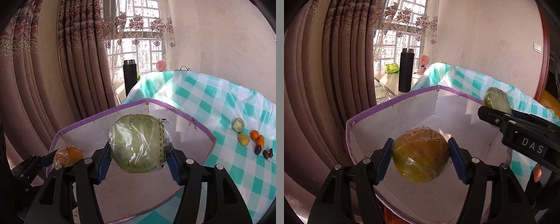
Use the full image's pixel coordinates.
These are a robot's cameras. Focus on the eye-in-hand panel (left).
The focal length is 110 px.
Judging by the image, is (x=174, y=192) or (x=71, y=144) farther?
(x=71, y=144)

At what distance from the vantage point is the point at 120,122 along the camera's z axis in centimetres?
10.4

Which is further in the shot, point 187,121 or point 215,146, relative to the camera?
point 215,146

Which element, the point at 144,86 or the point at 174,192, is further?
the point at 144,86

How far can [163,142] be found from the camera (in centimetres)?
9.4

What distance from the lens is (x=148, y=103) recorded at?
1.125ft

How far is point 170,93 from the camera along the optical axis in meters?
0.403

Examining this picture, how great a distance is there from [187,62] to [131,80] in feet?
2.343

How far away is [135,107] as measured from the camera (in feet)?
1.093

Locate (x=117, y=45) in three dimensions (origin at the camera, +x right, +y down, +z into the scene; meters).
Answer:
(-0.192, -0.614, 0.792)

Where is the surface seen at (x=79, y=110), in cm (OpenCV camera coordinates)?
(-49.6, -3.4, 77.9)

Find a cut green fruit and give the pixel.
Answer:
[238, 125]

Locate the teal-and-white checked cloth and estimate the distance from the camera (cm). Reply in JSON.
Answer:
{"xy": [215, 96], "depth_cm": 40.0}

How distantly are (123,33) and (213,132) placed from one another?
1.079 metres

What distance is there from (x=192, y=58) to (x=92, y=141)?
0.996 metres

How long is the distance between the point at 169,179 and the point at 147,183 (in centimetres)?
5.7

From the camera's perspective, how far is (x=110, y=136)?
10.2cm

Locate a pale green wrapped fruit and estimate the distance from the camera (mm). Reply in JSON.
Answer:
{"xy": [138, 143], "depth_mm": 94}

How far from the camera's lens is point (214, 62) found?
756 millimetres

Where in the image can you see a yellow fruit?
(244, 139)

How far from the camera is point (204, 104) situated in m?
0.384
